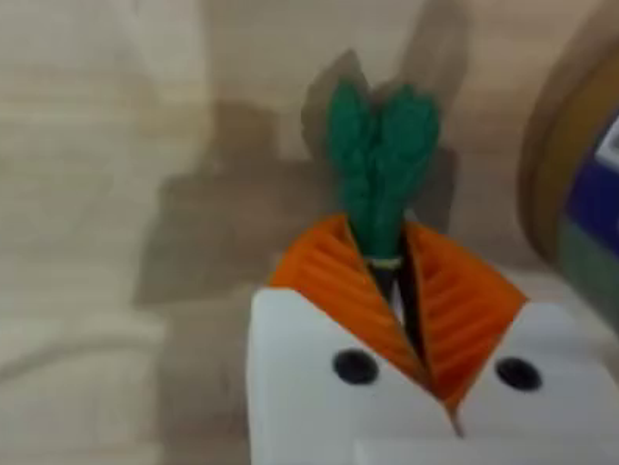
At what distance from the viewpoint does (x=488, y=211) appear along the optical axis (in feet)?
0.740

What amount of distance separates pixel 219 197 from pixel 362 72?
61 mm

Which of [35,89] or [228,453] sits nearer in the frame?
[35,89]

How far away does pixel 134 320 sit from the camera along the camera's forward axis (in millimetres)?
198

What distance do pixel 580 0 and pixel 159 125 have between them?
0.474 feet

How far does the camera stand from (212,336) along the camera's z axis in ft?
0.684

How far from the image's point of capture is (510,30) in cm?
19.9

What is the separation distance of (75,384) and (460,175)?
16.0 centimetres

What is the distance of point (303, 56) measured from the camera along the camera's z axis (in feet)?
0.589

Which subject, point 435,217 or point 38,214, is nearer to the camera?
point 38,214

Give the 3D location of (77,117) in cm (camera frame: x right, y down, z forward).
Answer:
(-7.0, -3.5, 16.6)

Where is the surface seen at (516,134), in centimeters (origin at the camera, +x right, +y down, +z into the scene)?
(7.3, -3.4, 21.4)

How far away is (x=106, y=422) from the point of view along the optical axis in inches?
8.23

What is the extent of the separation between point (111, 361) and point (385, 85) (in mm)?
137

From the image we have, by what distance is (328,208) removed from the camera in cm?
20.5

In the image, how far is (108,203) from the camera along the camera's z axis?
179 millimetres
